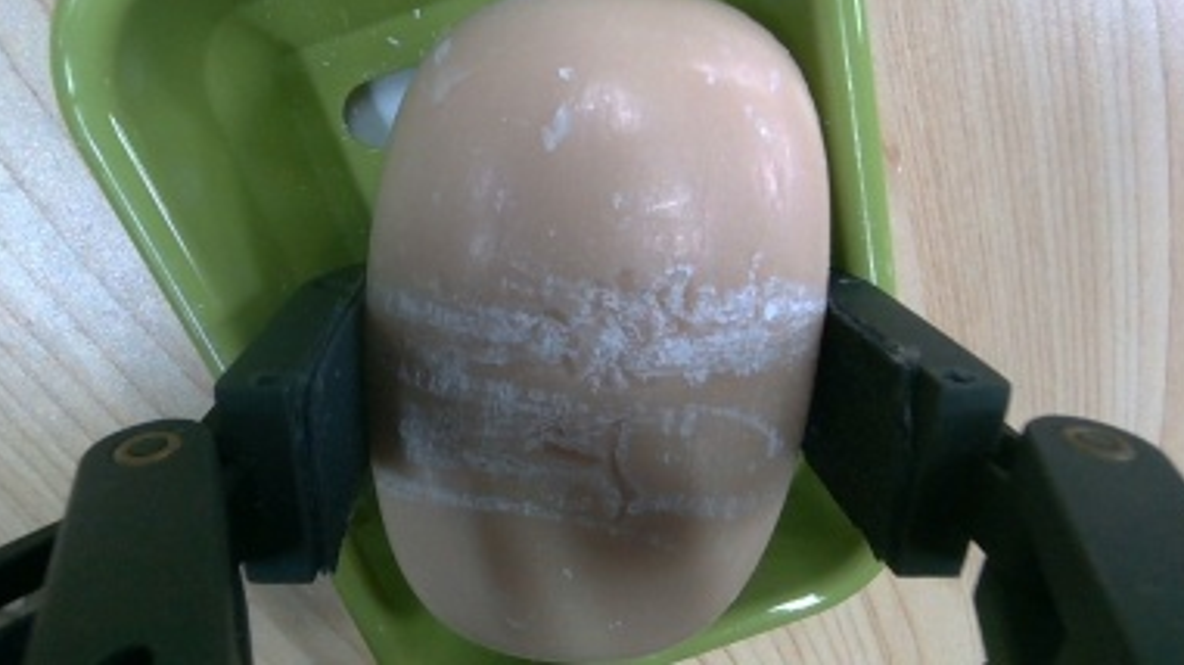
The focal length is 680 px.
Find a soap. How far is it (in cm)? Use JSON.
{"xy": [595, 327], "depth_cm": 7.1}
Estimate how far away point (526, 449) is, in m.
0.077
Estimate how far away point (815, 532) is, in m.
0.116
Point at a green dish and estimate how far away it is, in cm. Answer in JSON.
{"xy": [153, 122], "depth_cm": 7.6}
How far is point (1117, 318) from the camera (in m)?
0.146
